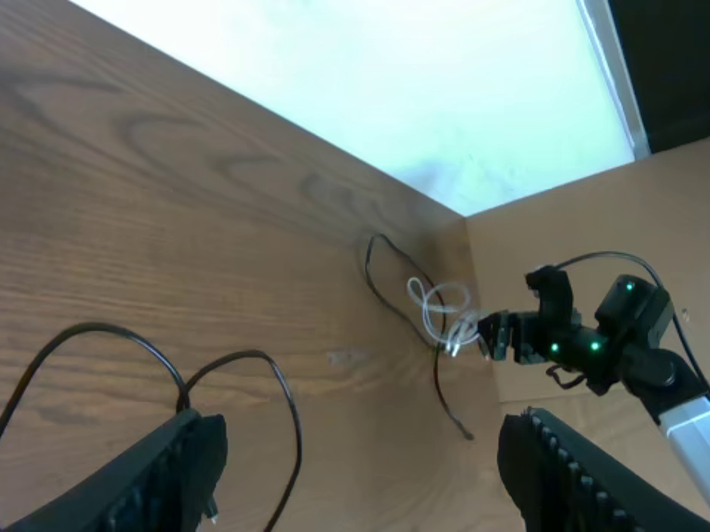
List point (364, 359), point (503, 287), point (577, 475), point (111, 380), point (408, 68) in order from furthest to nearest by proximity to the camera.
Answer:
point (503, 287), point (364, 359), point (408, 68), point (111, 380), point (577, 475)

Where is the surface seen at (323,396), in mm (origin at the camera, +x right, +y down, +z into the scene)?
(-36, 151, 555)

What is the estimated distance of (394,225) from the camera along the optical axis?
0.801m

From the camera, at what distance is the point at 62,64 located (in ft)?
1.298

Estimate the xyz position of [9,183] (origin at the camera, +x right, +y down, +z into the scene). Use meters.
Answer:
(-0.244, -0.058, 0.342)

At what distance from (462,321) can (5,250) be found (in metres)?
0.759

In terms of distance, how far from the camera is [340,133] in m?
0.680

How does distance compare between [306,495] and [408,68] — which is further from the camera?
[408,68]

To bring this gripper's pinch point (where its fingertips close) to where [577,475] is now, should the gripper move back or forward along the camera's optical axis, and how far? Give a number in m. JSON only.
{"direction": "back", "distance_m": 0.024}

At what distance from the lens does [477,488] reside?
81.1 cm

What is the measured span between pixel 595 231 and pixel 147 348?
2.754 ft

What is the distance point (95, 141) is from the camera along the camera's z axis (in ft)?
1.322

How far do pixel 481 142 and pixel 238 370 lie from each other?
1.716 feet

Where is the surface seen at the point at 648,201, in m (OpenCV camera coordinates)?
(0.545, -0.119, 0.874)

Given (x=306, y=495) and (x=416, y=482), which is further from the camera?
(x=416, y=482)

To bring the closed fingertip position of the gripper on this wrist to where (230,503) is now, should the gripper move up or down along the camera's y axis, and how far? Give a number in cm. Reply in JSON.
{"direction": "down", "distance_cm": 17.4}

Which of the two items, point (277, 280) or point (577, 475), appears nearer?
point (577, 475)

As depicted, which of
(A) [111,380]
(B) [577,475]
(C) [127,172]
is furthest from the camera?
(C) [127,172]

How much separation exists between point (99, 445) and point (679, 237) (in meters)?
0.927

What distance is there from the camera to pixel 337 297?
62.3cm

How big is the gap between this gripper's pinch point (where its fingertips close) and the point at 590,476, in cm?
4.3

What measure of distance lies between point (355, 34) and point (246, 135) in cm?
16.5

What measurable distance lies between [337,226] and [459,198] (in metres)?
0.401

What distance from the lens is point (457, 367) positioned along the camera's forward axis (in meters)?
0.865

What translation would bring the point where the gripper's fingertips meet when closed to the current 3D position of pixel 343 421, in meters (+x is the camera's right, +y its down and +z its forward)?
(-0.014, 0.152, 0.478)

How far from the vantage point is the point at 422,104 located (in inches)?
25.15

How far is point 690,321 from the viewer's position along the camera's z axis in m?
0.818
